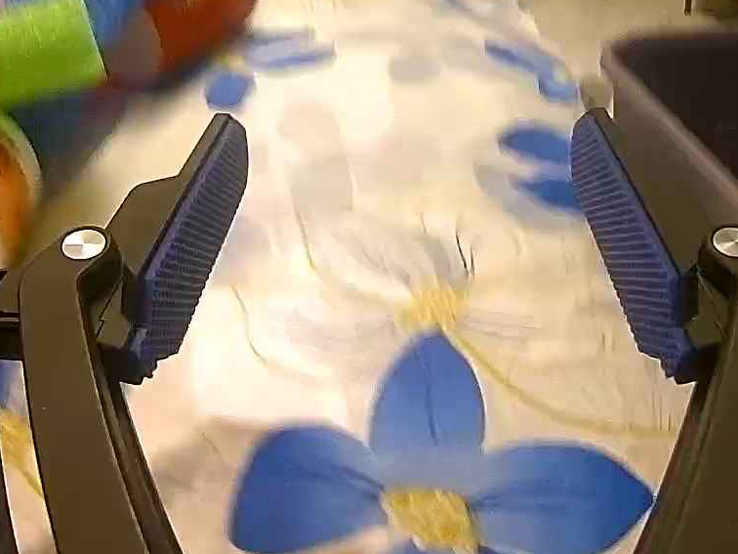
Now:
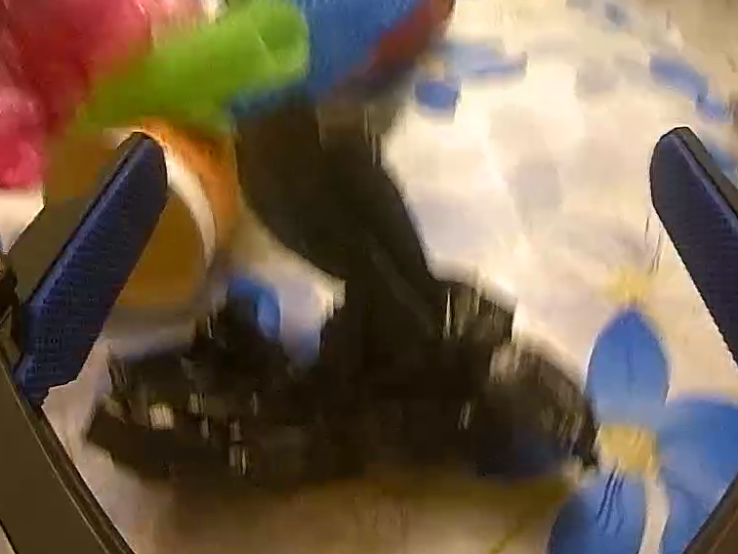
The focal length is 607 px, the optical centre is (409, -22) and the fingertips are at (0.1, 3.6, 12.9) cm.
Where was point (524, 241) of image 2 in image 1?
[302, 253]
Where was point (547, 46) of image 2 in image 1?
[365, 33]
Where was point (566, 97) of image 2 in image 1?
[377, 85]
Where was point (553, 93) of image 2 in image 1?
[361, 81]
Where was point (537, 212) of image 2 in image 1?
[320, 217]
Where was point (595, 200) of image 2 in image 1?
[397, 200]
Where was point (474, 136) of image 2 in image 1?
[262, 132]
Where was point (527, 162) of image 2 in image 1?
[315, 159]
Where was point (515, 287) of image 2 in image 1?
[286, 311]
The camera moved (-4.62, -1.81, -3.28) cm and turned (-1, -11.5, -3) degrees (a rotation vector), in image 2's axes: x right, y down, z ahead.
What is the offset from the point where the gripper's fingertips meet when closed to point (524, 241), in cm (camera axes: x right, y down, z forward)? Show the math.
Match in image 1: (302, 253)
Lens distortion: too large to triangulate
Depth ≈ 20.8 cm
Right of the camera ≈ 4.3 cm
Down from the camera ≈ 9.8 cm
Offset = (right, down, depth) − fingertips = (4.3, 9.8, 20.8) − (0.1, 3.6, 12.9) = (4.2, 6.2, 7.9) cm
Between the fingers? no
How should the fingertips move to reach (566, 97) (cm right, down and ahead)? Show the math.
Match in image 1: (377, 85)
Lens distortion: too large to triangulate
Depth ≈ 31.8 cm
Right of the camera ≈ 8.6 cm
Down from the camera ≈ 6.4 cm
Offset = (right, down, depth) − fingertips = (8.6, 6.4, 31.8) − (0.1, 3.6, 12.9) = (8.5, 2.8, 18.9) cm
Between the fingers? no
